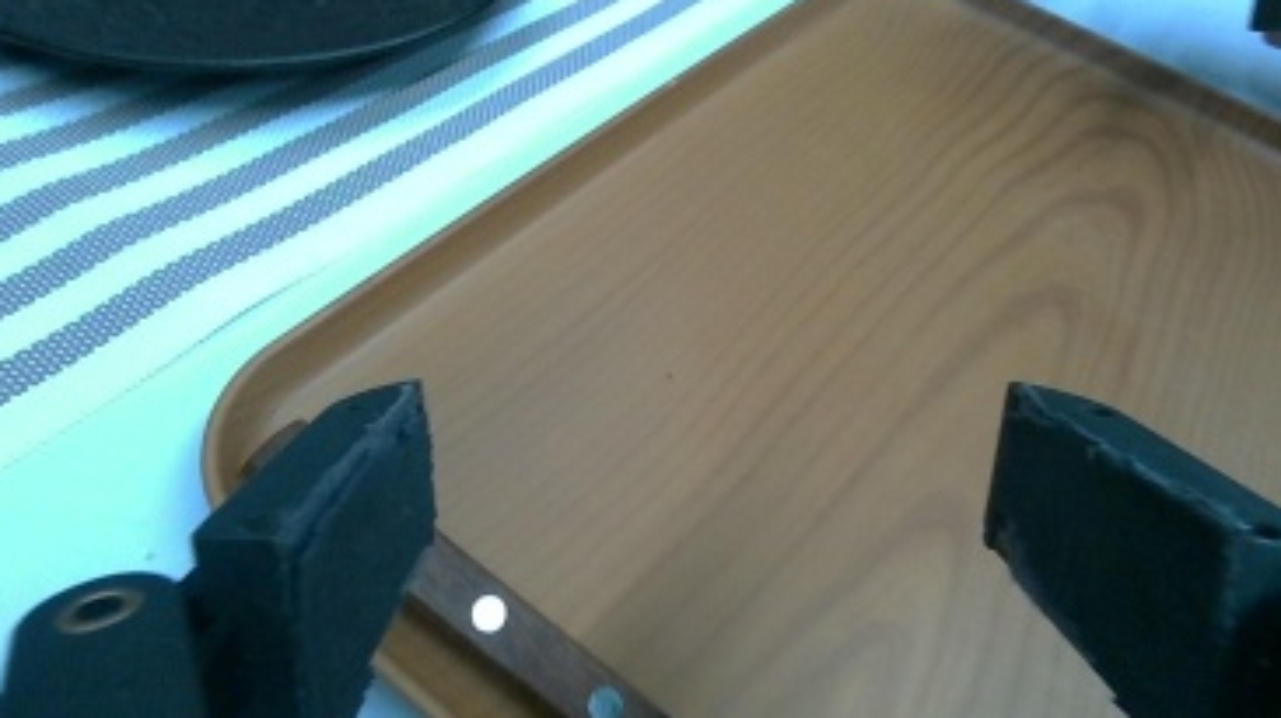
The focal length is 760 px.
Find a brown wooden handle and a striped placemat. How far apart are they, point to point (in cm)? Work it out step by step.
Brown wooden handle: pixel (589, 695), depth: about 13.5 cm
Striped placemat: pixel (131, 201), depth: about 20.5 cm
Offset across the image: about 16.7 cm
Depth offset = 20.5 - 13.5 = 7.0 cm
Total distance = sqrt(offset across the image^2 + depth offset^2) = sqrt(16.7^2 + 7.0^2) = 18.1 cm
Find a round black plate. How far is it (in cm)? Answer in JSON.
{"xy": [208, 15], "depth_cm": 24.5}
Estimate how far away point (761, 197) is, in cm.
24.3
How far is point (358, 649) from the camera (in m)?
0.08
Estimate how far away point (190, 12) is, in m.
0.24
